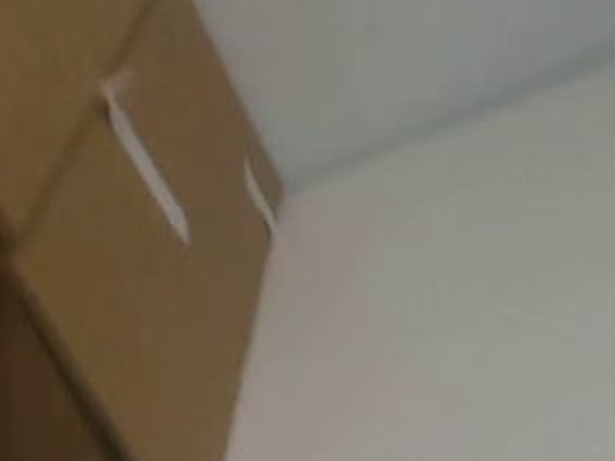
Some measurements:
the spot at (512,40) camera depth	79.3 centimetres
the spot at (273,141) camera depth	81.3 centimetres
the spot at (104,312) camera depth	51.3 centimetres
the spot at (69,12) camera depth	57.9 centimetres
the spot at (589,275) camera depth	58.8 centimetres
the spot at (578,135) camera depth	73.4 centimetres
